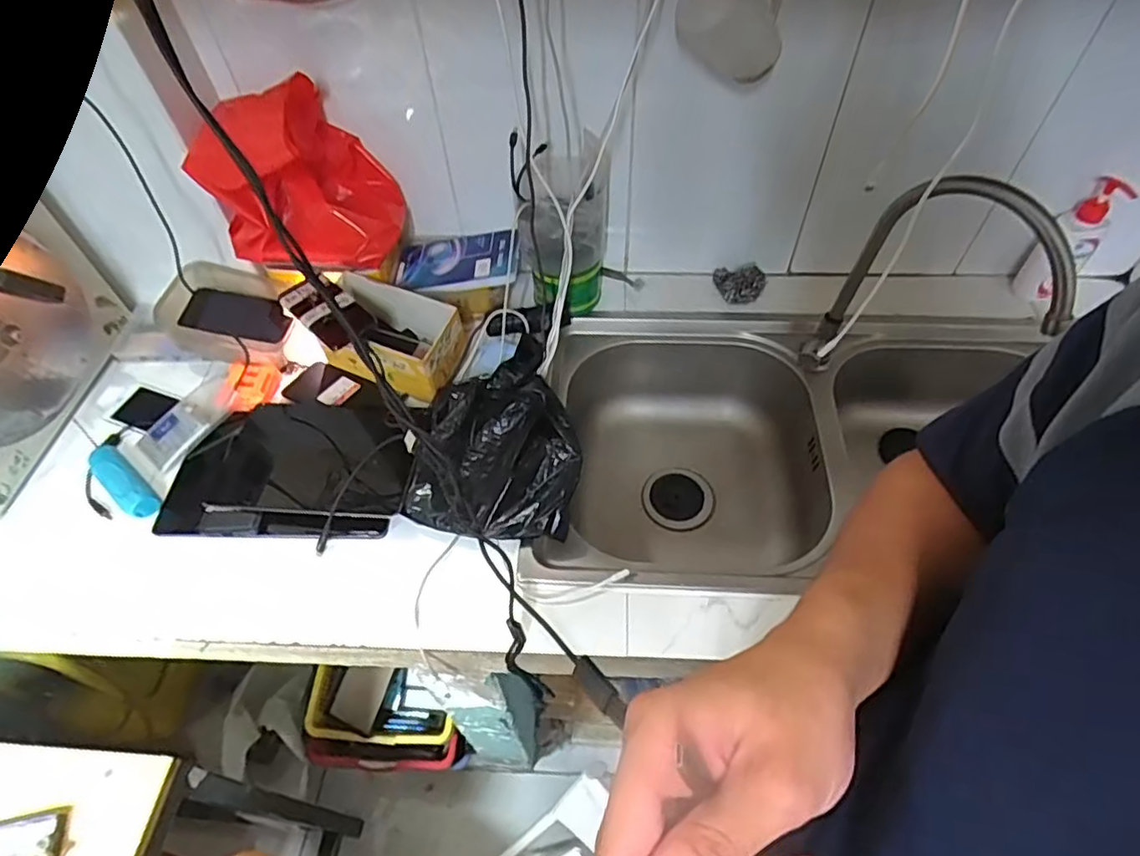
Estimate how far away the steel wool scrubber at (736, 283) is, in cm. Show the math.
Edges: (712, 281), (767, 281)
Physical size ≈ 8.0 cm
Size in pixels = 767 − 712 = 55 px
Focal length ≈ 620 px
Distance = focal length × physical size ÷ size in pixels = 620 × 8.0 ÷ 55 = 90.2 cm
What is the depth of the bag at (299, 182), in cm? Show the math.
Edges: (222, 100), (367, 272)
Physical size ≈ 27.9 cm
Size in pixels = √((367 − 222)² + (272 − 100)²) = 225 px
Distance = focal length × physical size ÷ size in pixels = 620 × 27.9 ÷ 225 = 76.9 cm
